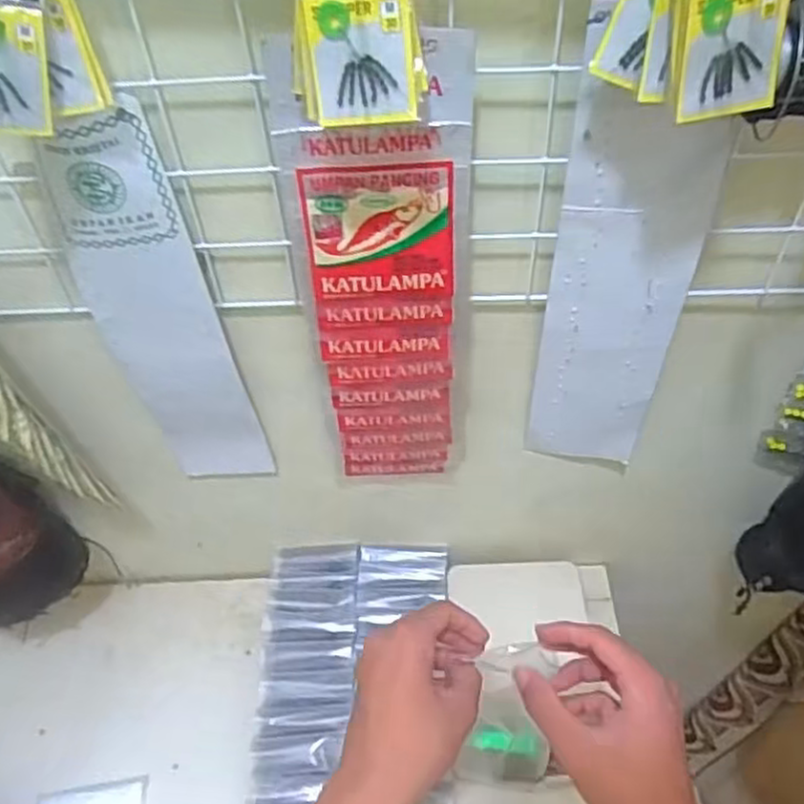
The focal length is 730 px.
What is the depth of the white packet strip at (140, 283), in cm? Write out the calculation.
Endpoints: (80, 119), (215, 477)
Physical size ≈ 30.6 cm
Size in the image = √((215 - 80)² + (477 - 119)²) = 383 px
Depth = focal length × physical size / size in the image = 730 × 30.6 / 383 = 58.3 cm
